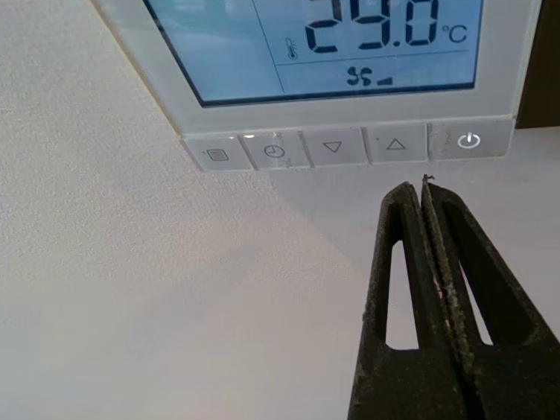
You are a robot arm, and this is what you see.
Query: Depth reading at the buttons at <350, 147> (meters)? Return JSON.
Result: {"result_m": 0.131}
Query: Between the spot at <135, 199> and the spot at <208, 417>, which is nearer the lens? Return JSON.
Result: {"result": "spot at <135, 199>"}
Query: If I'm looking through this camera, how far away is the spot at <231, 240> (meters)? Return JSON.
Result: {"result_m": 0.220}
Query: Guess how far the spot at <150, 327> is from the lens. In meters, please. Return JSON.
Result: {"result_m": 0.313}
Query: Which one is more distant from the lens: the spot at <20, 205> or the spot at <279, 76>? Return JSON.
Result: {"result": "spot at <20, 205>"}
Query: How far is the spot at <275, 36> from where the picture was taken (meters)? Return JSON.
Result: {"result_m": 0.106}
